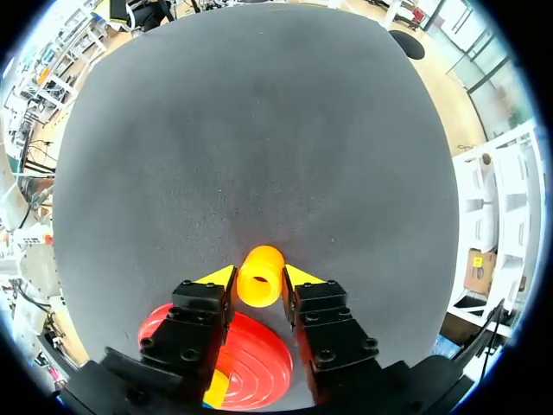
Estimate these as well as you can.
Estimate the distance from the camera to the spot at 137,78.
0.172 meters.
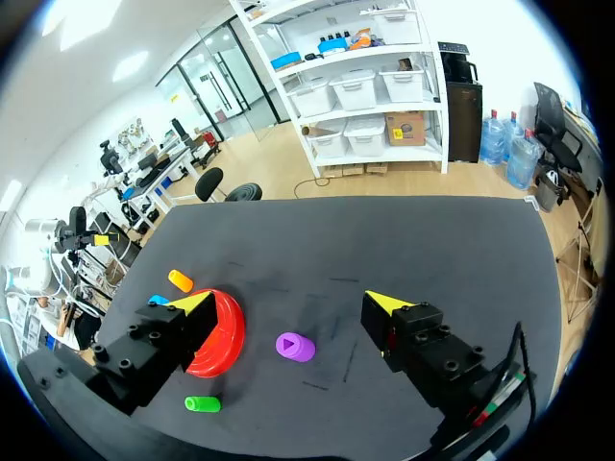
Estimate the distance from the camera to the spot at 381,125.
1.257 meters.
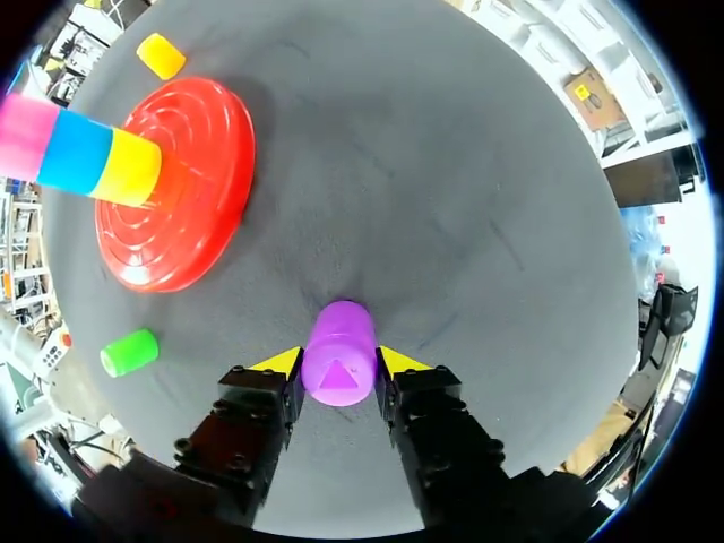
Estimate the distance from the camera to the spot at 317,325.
0.122 meters.
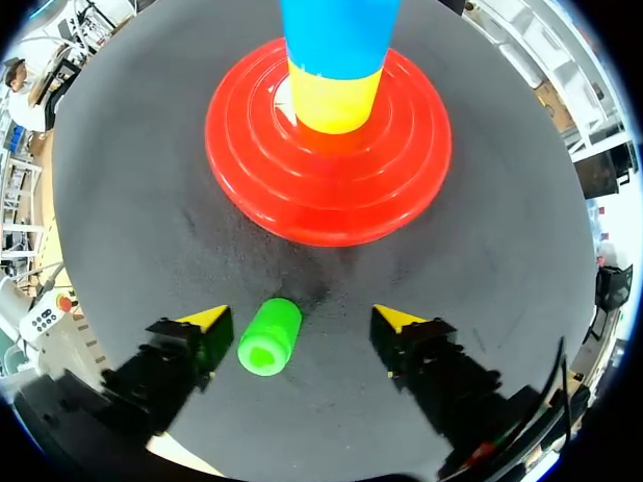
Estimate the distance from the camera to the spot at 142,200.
0.135 meters.
